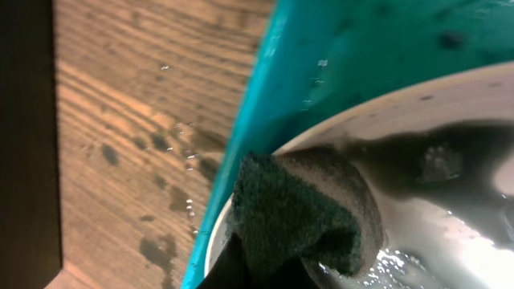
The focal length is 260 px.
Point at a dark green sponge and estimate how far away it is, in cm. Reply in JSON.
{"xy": [297, 210], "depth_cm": 6.8}
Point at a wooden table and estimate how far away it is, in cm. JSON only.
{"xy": [136, 120], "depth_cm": 11.8}
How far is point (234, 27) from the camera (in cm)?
8.6
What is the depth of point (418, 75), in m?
0.07
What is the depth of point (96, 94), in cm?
12.2
